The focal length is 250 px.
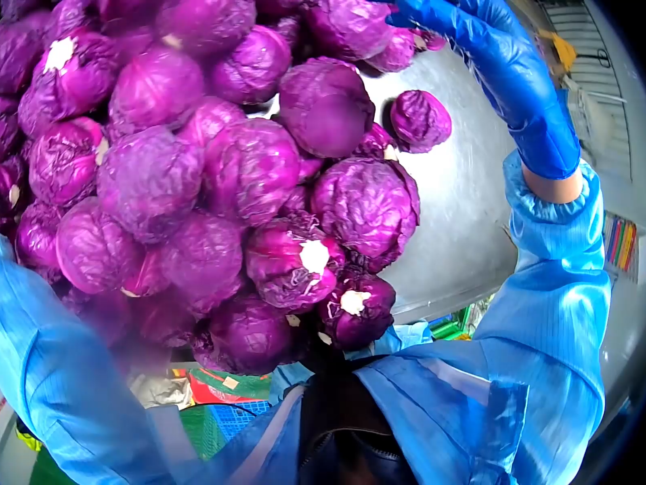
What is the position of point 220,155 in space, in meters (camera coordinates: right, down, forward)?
(-0.092, -0.079, 0.203)

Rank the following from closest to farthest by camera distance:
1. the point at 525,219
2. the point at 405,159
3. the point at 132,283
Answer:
the point at 525,219, the point at 132,283, the point at 405,159

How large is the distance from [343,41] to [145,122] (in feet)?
0.786

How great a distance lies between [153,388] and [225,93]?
125.5 centimetres

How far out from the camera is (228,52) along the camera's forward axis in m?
0.200

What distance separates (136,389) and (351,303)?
1222 millimetres

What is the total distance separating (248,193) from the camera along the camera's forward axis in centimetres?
22.1

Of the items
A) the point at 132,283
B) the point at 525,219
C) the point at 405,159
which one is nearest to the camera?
the point at 525,219

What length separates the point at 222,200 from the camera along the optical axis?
8.57 inches

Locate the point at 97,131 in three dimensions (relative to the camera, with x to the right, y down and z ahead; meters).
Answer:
(-0.243, -0.123, 0.166)

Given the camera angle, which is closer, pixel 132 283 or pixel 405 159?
pixel 132 283

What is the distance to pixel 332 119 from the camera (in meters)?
0.219

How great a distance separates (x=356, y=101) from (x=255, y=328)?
27.9 cm

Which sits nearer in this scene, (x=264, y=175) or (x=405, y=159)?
(x=264, y=175)

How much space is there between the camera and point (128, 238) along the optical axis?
7.89 inches

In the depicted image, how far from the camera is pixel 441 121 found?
1.117 feet

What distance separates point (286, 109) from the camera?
22.4 cm

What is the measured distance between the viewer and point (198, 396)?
3.528 feet

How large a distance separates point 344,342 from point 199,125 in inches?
13.44

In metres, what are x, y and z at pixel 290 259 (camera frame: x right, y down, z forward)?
(-0.032, 0.017, 0.251)

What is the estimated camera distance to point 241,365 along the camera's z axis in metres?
0.272

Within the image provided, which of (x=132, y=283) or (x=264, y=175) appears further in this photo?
(x=132, y=283)

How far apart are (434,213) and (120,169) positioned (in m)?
0.540
